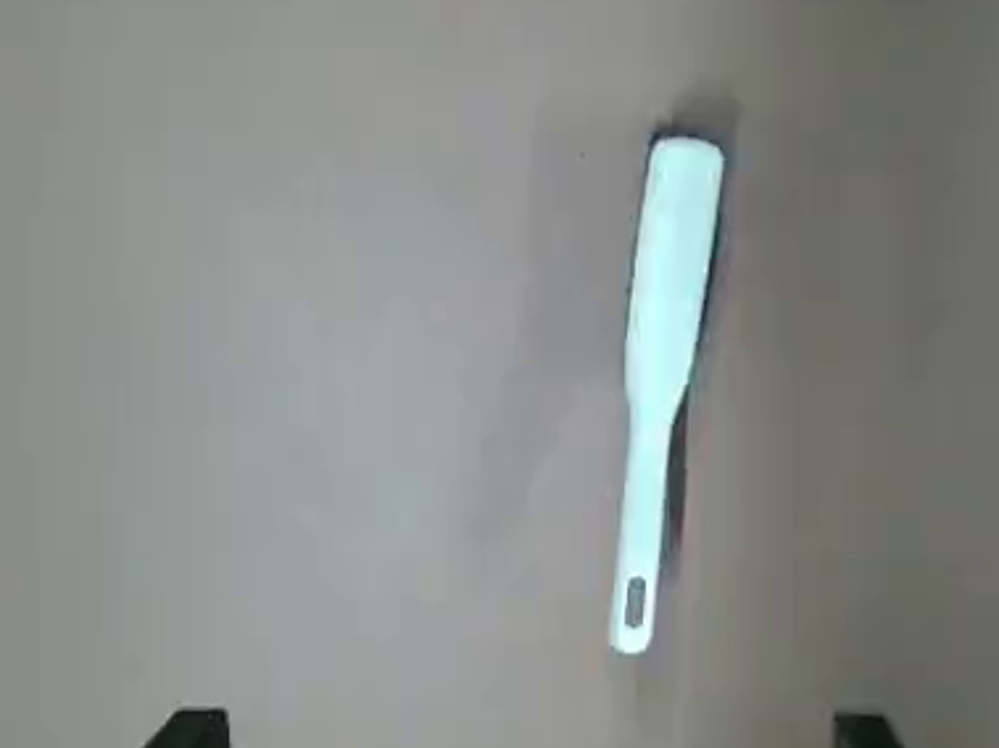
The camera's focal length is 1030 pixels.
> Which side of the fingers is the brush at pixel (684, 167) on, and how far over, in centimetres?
right 4.9 centimetres
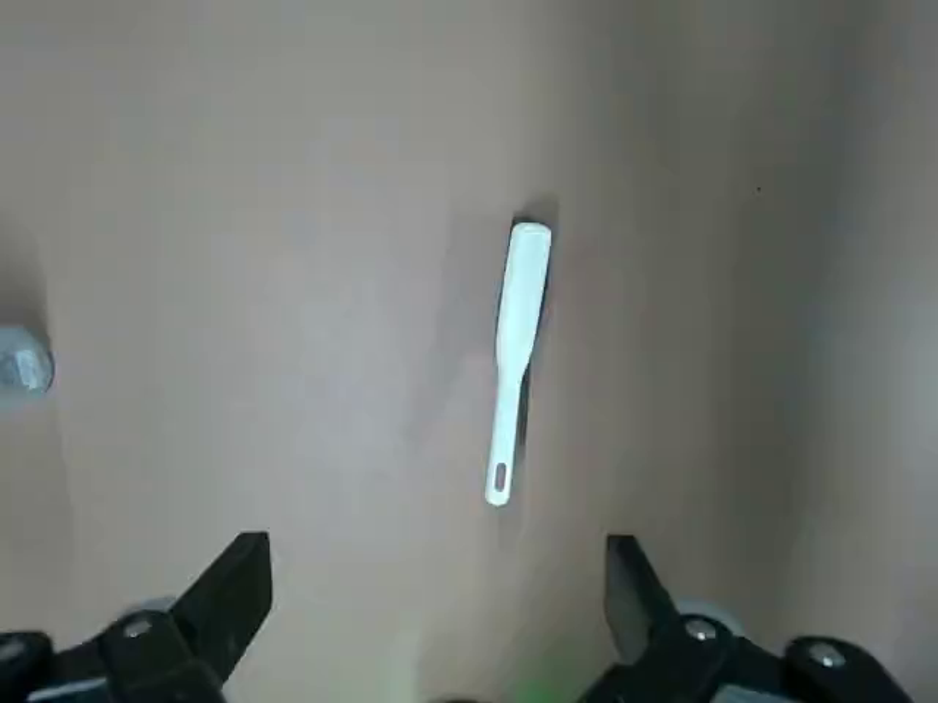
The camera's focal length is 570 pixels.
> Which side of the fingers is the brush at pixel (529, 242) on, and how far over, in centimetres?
right 5.6 centimetres
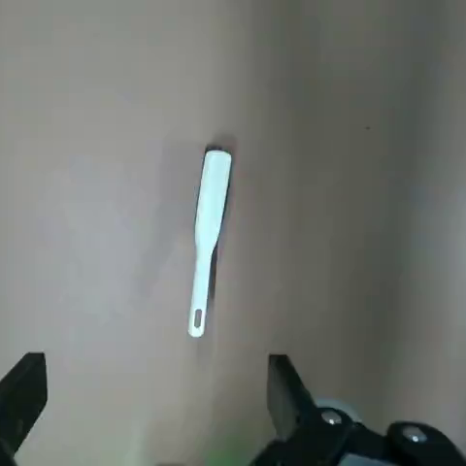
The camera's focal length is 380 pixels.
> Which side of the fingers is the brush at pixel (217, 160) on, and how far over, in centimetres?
right 5.7 centimetres
